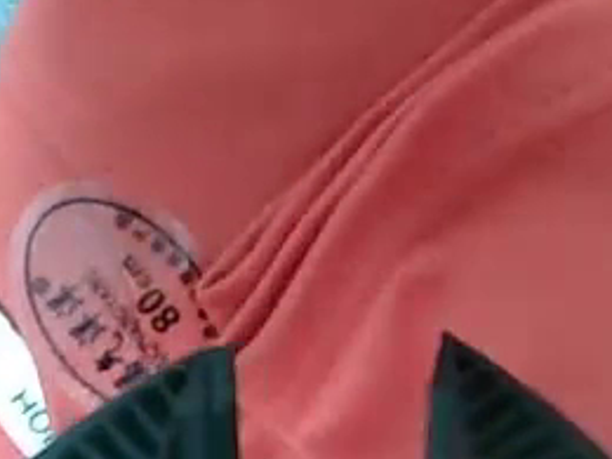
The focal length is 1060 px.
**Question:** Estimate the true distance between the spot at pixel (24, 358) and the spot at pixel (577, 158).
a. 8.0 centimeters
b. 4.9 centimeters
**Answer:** a. 8.0 centimeters

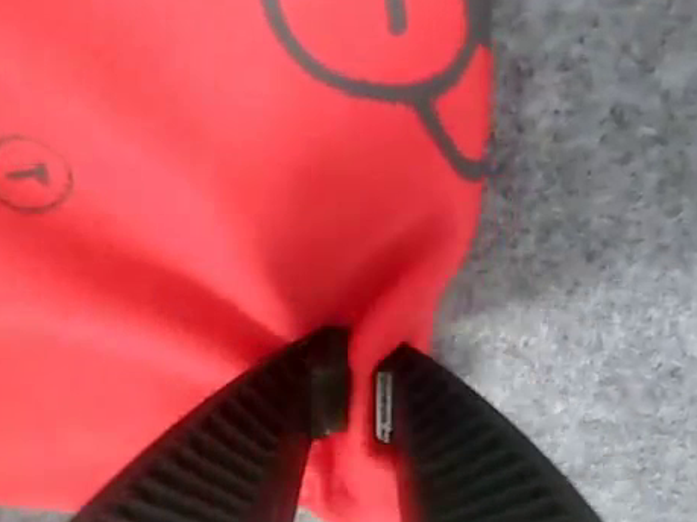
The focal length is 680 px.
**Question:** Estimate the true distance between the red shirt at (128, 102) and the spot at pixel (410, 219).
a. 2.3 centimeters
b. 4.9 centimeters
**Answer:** b. 4.9 centimeters

